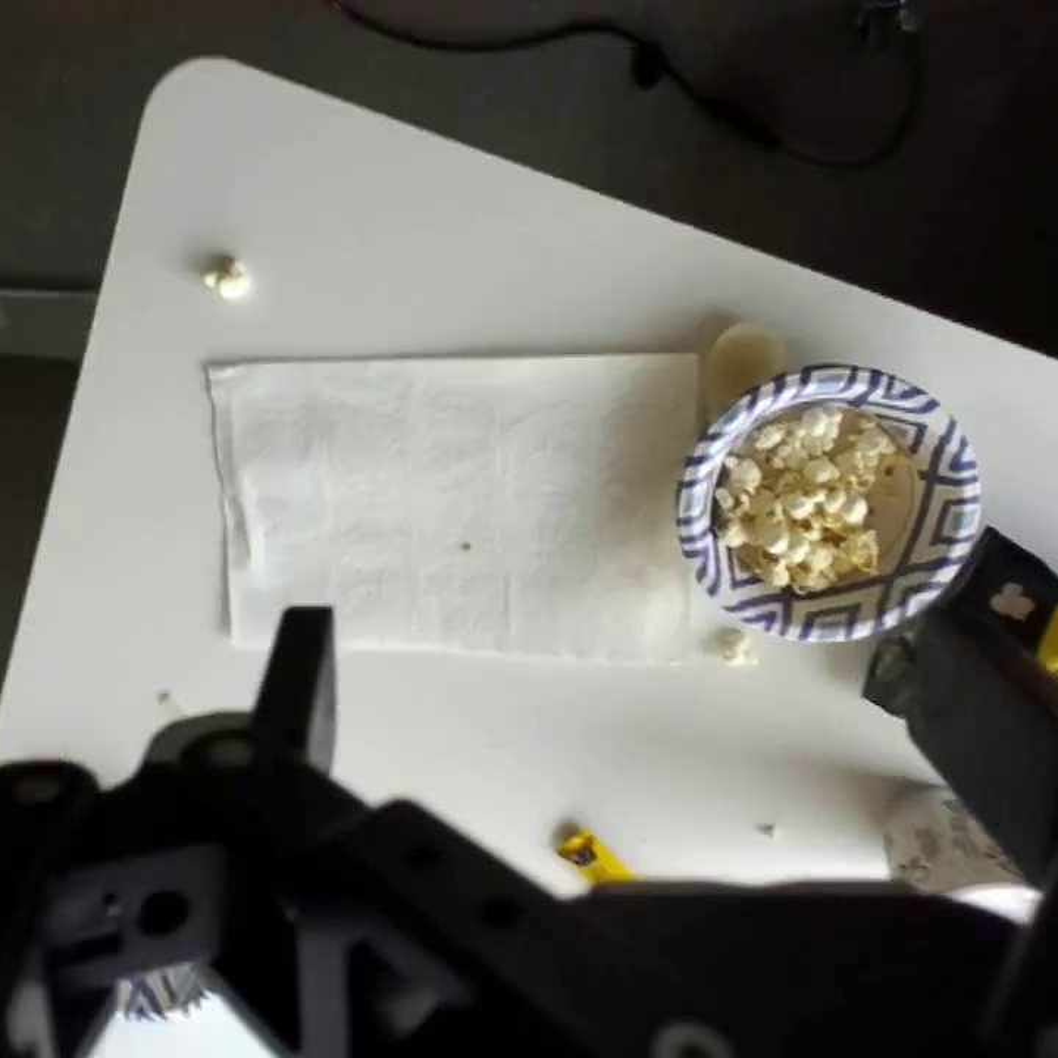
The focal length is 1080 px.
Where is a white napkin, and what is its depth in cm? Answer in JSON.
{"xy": [447, 487], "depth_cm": 62.3}
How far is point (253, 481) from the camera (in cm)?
64.4
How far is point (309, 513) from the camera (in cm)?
64.4
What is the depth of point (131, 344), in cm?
63.2
